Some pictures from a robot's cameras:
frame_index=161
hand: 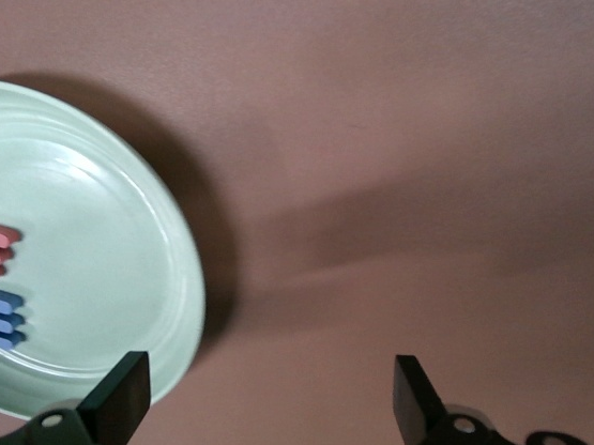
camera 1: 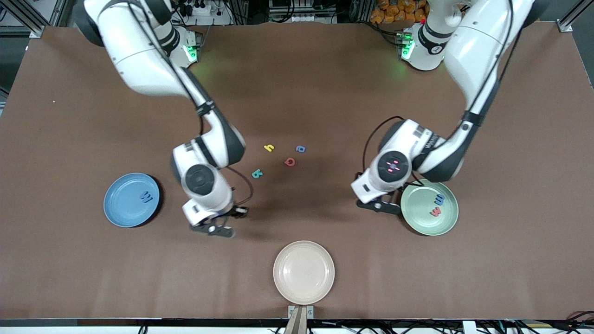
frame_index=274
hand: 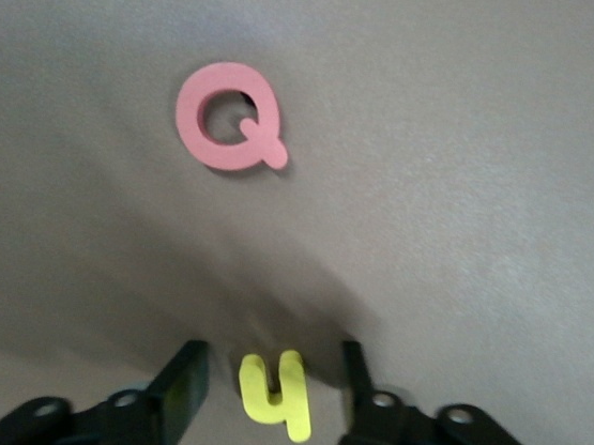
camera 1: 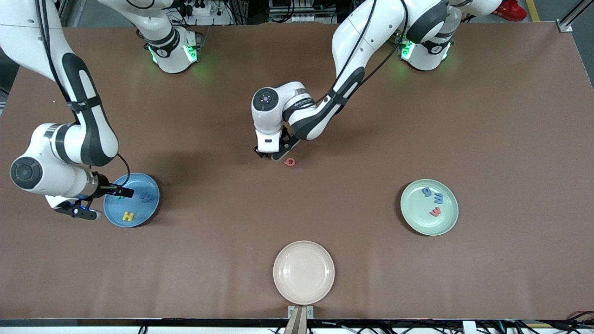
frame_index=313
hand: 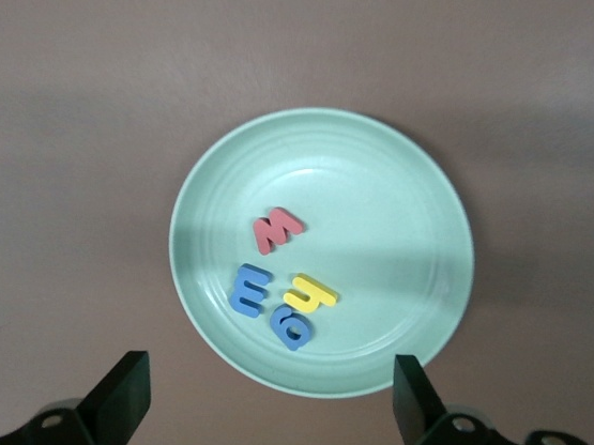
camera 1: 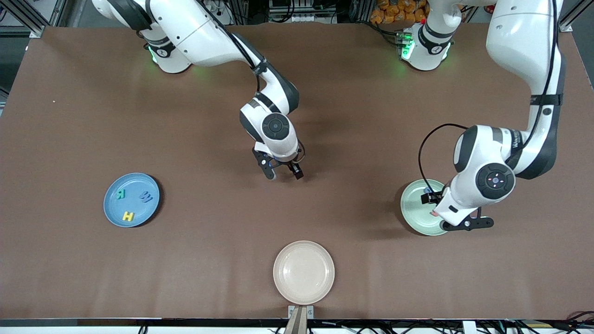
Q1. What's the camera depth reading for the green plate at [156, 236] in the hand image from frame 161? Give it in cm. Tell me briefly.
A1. Approximately 22.3 centimeters.

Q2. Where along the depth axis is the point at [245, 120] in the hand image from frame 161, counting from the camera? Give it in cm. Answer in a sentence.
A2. The point at [245, 120] in the hand image from frame 161 sits about 20.4 centimeters away.

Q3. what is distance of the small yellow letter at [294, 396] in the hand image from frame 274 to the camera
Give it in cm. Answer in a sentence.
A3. I'd estimate 14.8 centimeters.

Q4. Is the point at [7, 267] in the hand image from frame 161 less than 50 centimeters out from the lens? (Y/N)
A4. Y.

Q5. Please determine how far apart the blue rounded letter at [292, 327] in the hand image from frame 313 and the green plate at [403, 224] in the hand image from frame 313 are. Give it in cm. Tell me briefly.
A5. About 11.3 centimeters apart.

